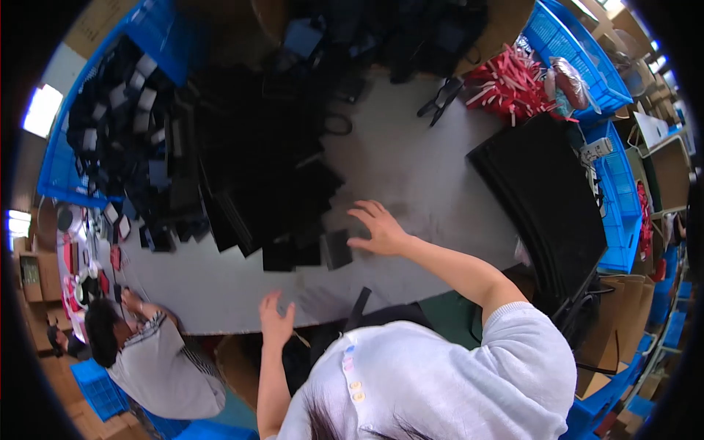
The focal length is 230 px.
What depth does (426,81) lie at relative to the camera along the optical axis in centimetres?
62.4

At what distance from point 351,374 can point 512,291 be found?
29.5cm

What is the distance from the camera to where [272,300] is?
1.504ft

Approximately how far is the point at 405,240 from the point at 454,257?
103mm

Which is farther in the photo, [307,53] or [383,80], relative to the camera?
[383,80]

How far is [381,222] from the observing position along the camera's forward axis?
18.61 inches

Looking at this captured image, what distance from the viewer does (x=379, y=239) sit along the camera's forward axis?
0.455 meters

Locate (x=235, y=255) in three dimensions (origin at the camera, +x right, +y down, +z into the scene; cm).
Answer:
(-37.4, 9.3, 59.6)

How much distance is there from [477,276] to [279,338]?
396 mm

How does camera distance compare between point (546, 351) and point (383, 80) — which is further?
point (383, 80)

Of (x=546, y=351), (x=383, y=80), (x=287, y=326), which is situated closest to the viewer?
(x=546, y=351)

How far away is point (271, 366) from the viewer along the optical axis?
14.15 inches

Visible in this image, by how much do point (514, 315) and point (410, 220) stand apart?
1.356 ft

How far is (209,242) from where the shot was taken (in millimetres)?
595

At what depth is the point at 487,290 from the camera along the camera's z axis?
1.100ft

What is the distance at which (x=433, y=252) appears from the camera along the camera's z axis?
1.379ft

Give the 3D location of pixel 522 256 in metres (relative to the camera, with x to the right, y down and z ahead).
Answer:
(0.509, 0.102, 0.581)

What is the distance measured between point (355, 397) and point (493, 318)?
205 millimetres

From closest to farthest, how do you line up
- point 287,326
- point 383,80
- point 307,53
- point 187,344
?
point 287,326 < point 307,53 < point 383,80 < point 187,344

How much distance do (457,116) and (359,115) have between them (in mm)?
320

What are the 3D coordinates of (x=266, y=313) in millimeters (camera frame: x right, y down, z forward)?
(-202, 188, 426)

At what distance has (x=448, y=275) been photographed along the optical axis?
386 mm

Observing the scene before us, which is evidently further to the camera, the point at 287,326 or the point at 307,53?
the point at 307,53
